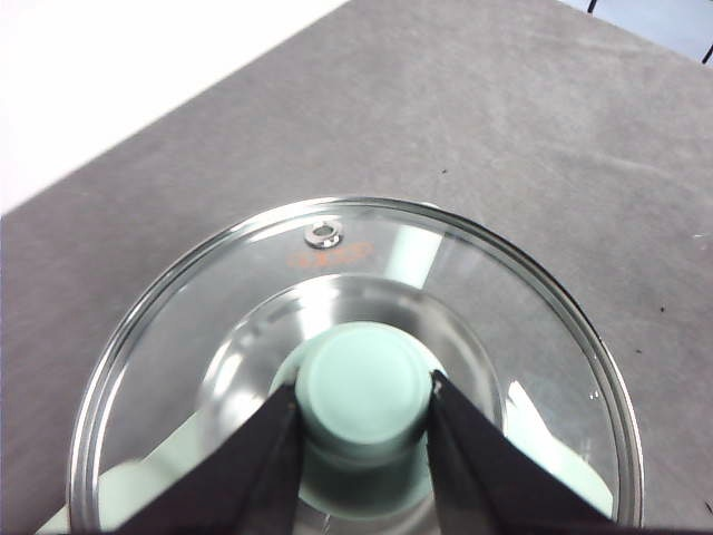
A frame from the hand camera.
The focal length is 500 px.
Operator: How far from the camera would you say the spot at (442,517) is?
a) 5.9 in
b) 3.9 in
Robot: b
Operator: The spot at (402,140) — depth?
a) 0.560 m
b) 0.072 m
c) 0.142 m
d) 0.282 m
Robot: a
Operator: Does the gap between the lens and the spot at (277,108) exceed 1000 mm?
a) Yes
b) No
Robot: b
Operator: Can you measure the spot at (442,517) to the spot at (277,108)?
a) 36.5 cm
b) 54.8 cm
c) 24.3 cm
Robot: b
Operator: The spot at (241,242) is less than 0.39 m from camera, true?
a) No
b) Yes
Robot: b
